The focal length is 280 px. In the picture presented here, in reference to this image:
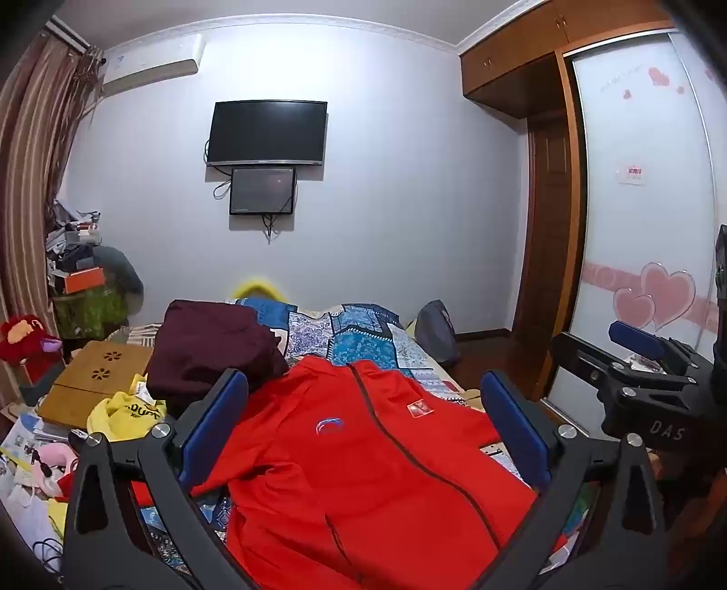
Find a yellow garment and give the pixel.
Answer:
(127,413)

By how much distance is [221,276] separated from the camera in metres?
1.58

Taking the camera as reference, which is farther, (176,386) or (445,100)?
(445,100)

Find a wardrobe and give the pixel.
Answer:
(636, 227)

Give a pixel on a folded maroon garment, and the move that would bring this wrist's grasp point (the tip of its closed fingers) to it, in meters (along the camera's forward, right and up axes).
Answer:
(209, 345), offset (0.351, -0.302, -0.069)

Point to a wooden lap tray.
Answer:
(96, 377)

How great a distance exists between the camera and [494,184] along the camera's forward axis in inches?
75.83

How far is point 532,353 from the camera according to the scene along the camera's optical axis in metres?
1.98

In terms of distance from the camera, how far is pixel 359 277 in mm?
1829

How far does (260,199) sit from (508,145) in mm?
1983

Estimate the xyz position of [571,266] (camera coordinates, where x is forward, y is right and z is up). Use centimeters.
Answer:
(101.9, 95.2, 12.0)

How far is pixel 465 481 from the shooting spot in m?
0.32

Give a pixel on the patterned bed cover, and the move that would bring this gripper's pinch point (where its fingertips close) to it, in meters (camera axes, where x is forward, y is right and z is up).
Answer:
(359,341), offset (0.754, -0.013, -0.120)

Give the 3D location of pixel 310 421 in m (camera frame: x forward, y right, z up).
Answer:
(0.487, -0.102, -0.247)

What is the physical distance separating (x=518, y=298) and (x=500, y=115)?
5.248 feet

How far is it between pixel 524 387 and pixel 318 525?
1.78 m

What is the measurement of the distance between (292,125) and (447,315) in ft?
5.28

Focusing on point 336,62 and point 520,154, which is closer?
point 336,62

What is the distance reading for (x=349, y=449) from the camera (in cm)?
42.0

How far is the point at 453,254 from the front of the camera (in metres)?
1.98

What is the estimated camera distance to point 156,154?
123.9 cm

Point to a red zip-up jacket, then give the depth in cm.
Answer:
(364,468), 37.0 cm
